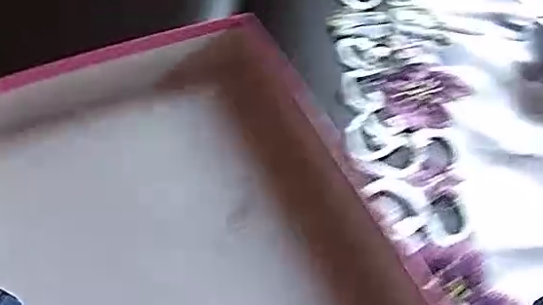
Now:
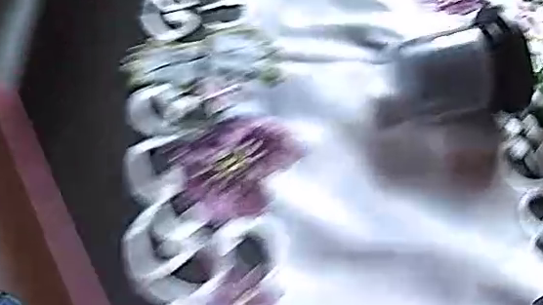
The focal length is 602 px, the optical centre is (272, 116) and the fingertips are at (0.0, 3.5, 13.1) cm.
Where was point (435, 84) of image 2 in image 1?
out of view
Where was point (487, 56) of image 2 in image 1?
out of view
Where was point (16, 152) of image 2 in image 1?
[270, 60]
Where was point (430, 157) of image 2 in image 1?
out of view
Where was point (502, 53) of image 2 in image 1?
out of view
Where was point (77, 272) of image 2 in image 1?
[332, 143]
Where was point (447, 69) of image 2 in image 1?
out of view
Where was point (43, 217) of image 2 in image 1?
[303, 104]
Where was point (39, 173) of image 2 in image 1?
[293, 75]
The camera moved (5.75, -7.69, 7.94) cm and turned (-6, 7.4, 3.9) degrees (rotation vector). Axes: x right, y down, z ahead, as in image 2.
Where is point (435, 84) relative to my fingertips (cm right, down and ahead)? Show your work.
In image 1: out of view, so can't triangulate
Estimated depth ~ 28.0 cm
Right of the camera ~ 7.8 cm
Down from the camera ~ -1.6 cm
From the fingertips = (right, down, depth) - fingertips = (7.8, -1.6, 28.0) - (0.0, 3.5, 13.1) = (7.8, -5.1, 14.9) cm
Between the fingers? no
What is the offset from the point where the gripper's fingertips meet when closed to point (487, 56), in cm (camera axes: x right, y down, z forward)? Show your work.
In image 1: out of view, so can't triangulate
Estimated depth ~ 27.5 cm
Right of the camera ~ 10.3 cm
Down from the camera ~ -2.9 cm
From the fingertips = (right, down, depth) - fingertips = (10.3, -2.9, 27.5) - (0.0, 3.5, 13.1) = (10.3, -6.4, 14.4) cm
Between the fingers? no
